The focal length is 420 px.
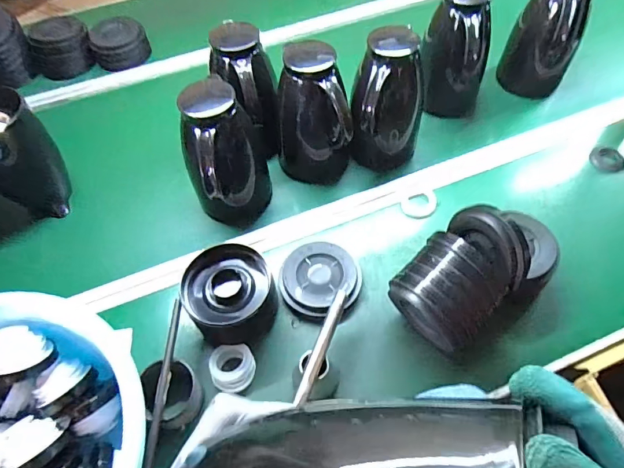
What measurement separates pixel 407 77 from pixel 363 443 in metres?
0.521

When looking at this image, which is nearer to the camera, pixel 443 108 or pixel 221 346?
pixel 221 346

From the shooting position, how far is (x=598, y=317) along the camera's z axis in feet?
2.037

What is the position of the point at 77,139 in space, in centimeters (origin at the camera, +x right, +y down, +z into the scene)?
(-40.9, -16.5, 73.2)

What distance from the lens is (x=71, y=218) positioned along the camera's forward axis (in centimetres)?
75.8

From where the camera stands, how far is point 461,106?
82.3 cm

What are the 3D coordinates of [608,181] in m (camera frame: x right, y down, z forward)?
(0.527, -0.094, 0.747)

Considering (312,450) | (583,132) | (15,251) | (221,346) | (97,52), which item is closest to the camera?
(312,450)

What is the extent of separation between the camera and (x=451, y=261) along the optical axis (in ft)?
1.728

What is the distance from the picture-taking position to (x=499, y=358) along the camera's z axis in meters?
0.575

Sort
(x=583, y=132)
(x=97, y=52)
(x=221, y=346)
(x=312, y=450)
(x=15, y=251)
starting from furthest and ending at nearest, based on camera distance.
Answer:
(x=97, y=52) → (x=583, y=132) → (x=15, y=251) → (x=221, y=346) → (x=312, y=450)

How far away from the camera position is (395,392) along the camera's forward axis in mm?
585

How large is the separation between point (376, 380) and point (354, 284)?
0.137 m

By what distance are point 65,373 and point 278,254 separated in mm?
326

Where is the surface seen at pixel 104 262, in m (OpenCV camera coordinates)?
(-0.387, 0.053, 0.783)

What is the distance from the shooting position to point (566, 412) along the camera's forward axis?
18.0 centimetres

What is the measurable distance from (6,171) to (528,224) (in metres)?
0.841

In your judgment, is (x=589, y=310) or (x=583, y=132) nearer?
(x=589, y=310)

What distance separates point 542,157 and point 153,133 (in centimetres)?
73.8

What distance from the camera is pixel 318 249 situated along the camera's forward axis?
65.1 cm

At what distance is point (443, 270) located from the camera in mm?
523

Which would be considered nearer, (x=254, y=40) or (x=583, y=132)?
(x=254, y=40)

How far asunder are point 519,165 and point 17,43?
1.049m
